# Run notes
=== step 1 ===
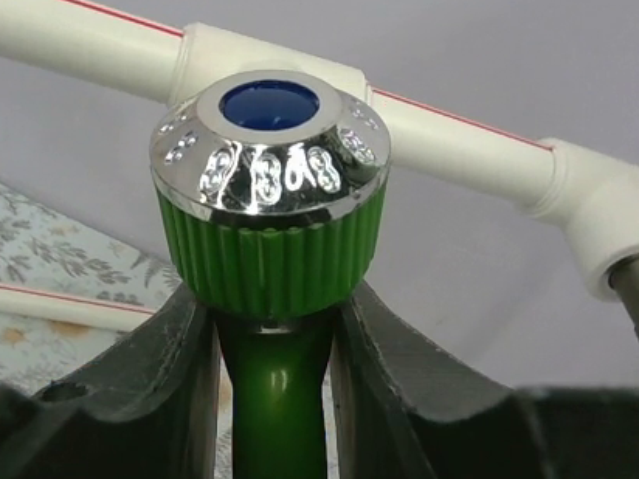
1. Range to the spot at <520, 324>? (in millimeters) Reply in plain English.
About 607 mm from the camera.
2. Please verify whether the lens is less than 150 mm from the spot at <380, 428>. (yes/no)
yes
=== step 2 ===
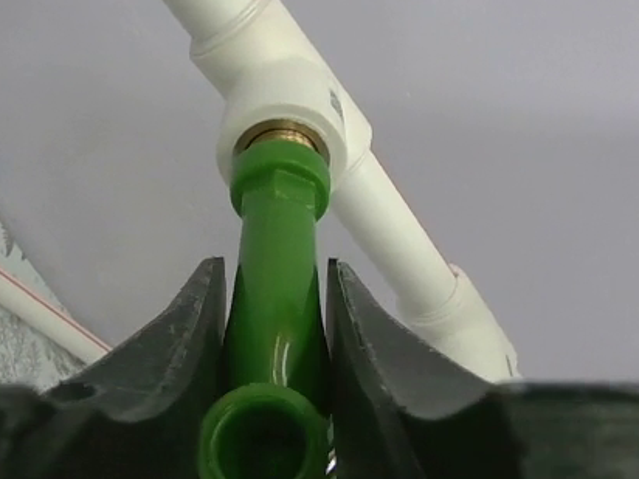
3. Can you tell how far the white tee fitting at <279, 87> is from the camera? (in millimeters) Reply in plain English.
Estimated at 172 mm.
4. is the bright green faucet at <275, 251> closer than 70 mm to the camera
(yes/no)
no
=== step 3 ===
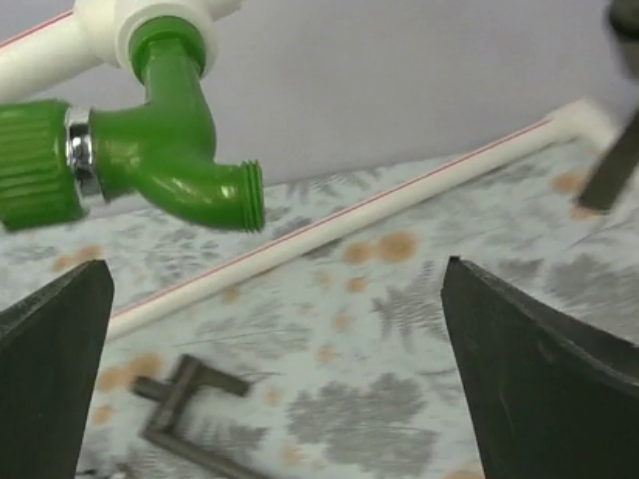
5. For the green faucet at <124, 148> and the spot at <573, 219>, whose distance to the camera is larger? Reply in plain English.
It would be the spot at <573, 219>.
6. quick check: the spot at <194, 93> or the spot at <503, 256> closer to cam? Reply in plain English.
The nearer one is the spot at <194, 93>.
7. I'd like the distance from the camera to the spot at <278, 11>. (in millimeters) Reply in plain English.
Somewhere near 568 mm.
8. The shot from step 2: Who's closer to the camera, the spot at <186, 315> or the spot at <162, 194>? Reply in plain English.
The spot at <186, 315> is in front.
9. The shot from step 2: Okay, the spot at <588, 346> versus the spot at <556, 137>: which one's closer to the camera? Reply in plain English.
The spot at <556, 137>, it seems.
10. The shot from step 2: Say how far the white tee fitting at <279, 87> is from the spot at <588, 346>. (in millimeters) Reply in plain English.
Straight line: 481 mm.
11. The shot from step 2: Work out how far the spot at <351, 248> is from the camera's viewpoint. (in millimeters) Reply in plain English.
About 552 mm from the camera.
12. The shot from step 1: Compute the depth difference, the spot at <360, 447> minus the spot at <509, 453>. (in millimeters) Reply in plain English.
45 mm more distance.
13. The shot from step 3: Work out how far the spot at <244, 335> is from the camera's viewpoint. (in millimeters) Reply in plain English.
I'd estimate 609 mm.
